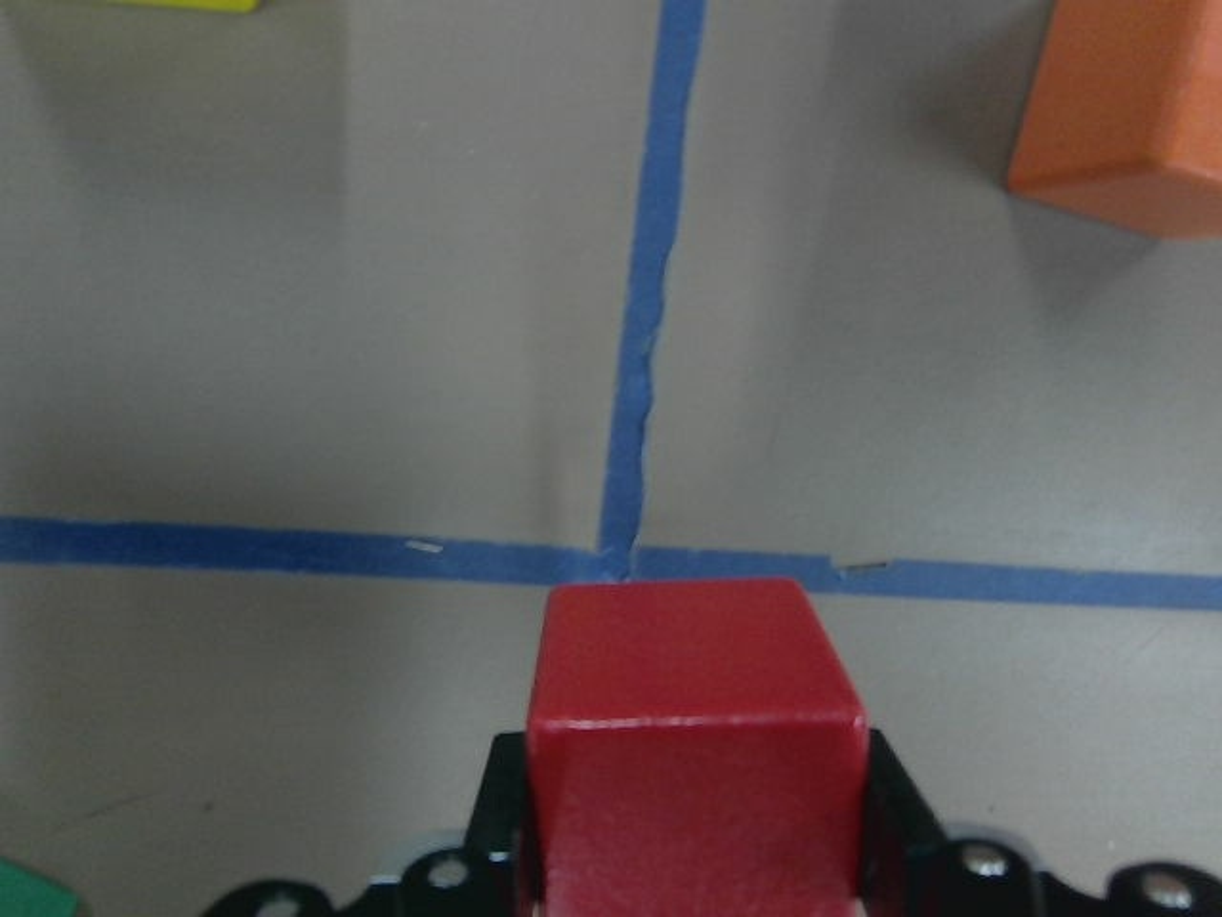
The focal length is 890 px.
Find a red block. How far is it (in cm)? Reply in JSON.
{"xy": [697, 736], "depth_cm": 12.4}
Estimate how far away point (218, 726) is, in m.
0.199
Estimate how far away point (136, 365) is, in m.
0.183
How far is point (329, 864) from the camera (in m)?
0.208
